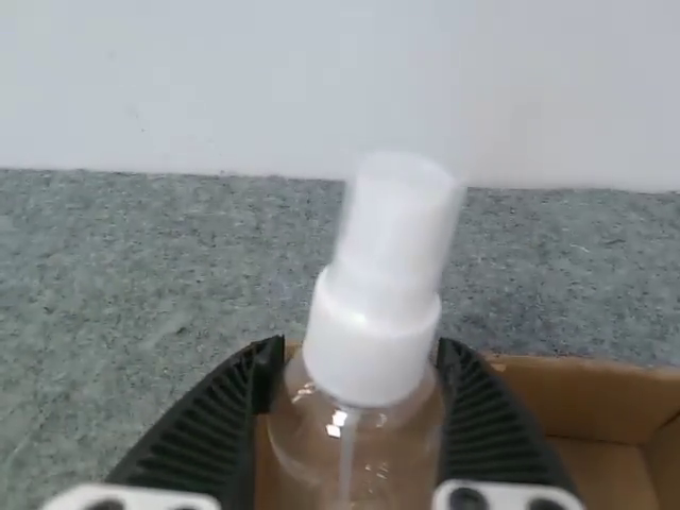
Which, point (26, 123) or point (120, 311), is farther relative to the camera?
point (26, 123)

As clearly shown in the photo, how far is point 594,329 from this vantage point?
30.9 cm

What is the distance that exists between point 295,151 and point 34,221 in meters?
0.207

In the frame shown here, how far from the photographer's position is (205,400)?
3.76 inches

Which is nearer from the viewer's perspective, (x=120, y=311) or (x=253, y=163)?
(x=120, y=311)

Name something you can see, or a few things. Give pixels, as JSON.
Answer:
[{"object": "clear plastic bottle", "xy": [356, 440]}]

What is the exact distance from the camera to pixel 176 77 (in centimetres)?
35.2

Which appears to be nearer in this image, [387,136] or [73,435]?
[73,435]

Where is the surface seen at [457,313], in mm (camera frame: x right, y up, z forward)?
(72, -38, 317)

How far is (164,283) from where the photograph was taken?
1.069ft

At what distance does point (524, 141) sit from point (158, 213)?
29.9 cm

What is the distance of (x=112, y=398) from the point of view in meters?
0.270

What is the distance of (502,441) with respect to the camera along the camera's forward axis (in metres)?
0.086

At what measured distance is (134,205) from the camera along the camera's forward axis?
37.7 centimetres

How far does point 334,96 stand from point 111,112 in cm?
17.3

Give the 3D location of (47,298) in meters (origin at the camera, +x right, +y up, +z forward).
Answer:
(-0.199, -0.028, 0.318)

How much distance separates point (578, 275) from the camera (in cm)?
33.5
